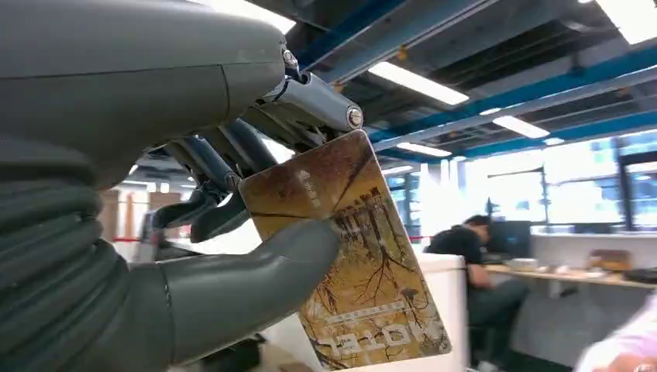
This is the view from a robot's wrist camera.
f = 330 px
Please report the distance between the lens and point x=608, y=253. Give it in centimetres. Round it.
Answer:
191 centimetres
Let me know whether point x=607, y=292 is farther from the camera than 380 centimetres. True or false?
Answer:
false
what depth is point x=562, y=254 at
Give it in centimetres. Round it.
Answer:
207 centimetres
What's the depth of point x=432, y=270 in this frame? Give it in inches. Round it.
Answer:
15 inches
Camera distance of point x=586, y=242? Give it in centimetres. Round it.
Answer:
200 centimetres
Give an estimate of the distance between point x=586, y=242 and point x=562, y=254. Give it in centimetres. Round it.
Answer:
15 centimetres
